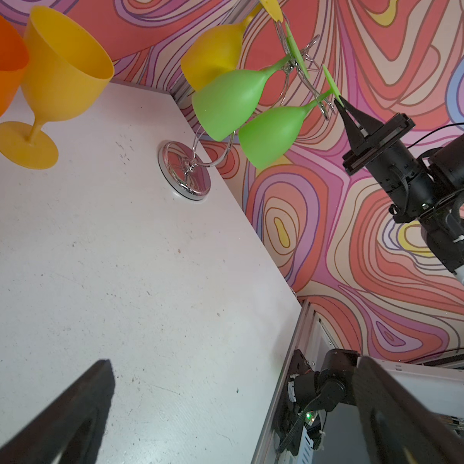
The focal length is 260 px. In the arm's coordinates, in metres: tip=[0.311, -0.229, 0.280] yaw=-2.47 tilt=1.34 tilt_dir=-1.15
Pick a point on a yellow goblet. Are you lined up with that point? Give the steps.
Yellow goblet: pixel (69, 74)
Where the gripper would land if it went straight down: (7, 452)
Error right in the picture: about -0.122 m (measured in the arm's xy plane; from this camera angle, the point appears right of the landing spot)
Error up in the picture: about 0.267 m
Picture right, in the arm's axes = (cos(yaw), sin(yaw)) = (cos(-2.47), sin(-2.47)) = (-0.783, -0.622)
Picture up, in the arm's axes = (-sin(yaw), cos(yaw)) = (0.622, -0.783)
Move = error right * picture right + error up * picture up = -0.122 * (-0.783, -0.622) + 0.267 * (0.622, -0.783) = (0.262, -0.133) m
New position = tip + move = (0.311, -0.229) + (0.262, -0.133) = (0.573, -0.362) m
Length of the move = sqrt(0.262^2 + (-0.133)^2) = 0.294 m
Lined up (within 0.02 m)? 0.294 >= 0.02, so no
